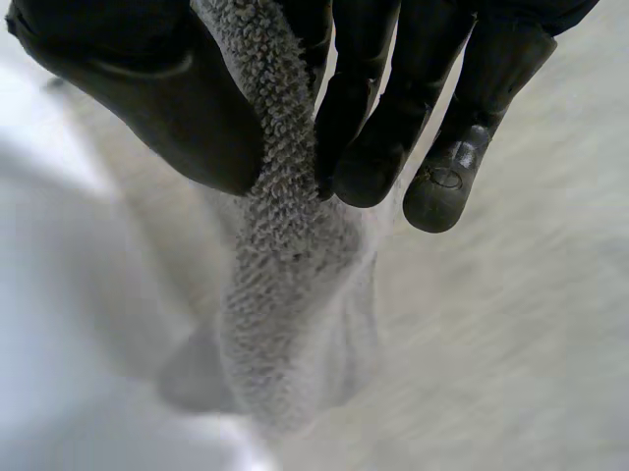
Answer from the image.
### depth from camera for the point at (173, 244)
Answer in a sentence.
The point at (173, 244) appears at a camera distance of 661 mm.

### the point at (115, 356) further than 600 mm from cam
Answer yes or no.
no

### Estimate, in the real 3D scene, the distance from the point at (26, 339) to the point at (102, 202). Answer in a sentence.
A straight line from the point at (26, 339) to the point at (102, 202) would be 325 mm long.

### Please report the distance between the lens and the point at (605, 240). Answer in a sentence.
The scene depth at the point at (605, 240) is 510 mm.

